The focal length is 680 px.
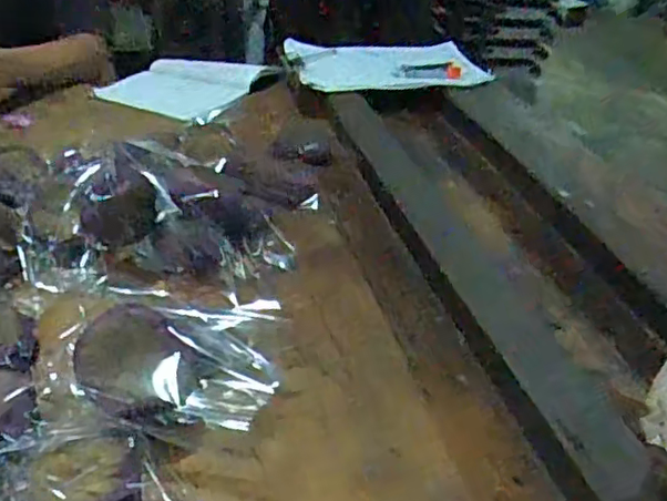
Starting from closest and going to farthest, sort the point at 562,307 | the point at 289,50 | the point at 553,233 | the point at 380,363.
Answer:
the point at 380,363
the point at 562,307
the point at 553,233
the point at 289,50

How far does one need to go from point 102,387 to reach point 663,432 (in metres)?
0.42

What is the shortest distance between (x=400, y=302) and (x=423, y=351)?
77mm

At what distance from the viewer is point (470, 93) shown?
105.8cm

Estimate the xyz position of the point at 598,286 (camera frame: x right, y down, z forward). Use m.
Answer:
(0.265, 0.036, 0.681)

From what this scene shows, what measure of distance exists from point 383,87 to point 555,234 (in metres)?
0.45

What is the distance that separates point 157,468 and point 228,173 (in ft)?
1.29

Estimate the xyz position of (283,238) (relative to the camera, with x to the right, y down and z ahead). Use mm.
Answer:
(-56, -13, 762)

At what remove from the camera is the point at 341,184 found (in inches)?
33.42

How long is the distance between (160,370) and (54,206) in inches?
11.76

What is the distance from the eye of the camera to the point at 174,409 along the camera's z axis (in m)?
0.52

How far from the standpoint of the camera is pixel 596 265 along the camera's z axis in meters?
0.70

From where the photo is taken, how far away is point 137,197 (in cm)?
70.8

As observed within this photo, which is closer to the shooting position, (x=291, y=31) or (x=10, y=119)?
(x=10, y=119)

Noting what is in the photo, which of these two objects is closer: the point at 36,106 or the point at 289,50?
the point at 36,106

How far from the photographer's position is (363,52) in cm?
119.0

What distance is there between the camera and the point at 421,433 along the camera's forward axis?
1.728 ft

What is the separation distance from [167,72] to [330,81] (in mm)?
296

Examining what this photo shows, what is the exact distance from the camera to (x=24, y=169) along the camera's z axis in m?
0.79

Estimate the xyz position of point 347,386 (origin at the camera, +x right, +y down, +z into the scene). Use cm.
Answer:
(1.2, 11.4, 57.1)

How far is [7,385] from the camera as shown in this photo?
0.54 meters

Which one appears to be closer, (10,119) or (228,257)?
(228,257)

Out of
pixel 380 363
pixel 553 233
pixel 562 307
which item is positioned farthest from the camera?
pixel 553 233
